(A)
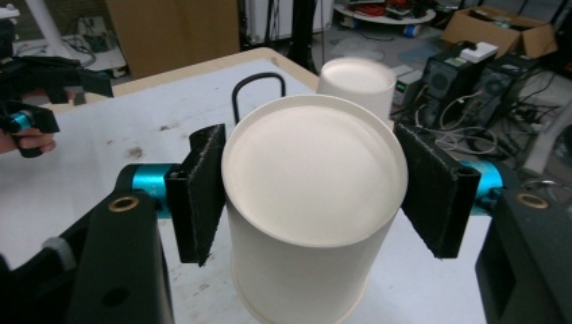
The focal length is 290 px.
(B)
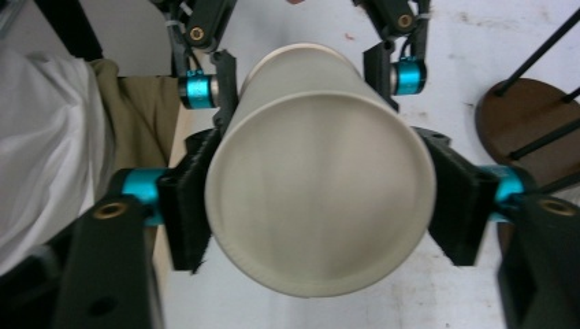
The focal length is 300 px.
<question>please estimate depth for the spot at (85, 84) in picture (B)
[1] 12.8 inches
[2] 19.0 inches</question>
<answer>1</answer>
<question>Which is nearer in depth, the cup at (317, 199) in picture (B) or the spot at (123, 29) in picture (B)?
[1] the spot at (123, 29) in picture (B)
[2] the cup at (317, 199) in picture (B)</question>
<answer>2</answer>
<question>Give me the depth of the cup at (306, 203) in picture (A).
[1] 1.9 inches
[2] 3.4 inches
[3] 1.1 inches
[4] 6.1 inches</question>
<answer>2</answer>
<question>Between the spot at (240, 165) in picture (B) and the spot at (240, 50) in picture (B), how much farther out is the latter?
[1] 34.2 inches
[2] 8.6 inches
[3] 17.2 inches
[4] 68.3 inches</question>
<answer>2</answer>
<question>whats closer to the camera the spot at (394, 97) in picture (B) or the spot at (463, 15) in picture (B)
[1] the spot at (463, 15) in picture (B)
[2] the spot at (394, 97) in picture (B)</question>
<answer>2</answer>
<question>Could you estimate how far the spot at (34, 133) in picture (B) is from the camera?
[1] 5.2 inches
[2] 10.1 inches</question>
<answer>2</answer>
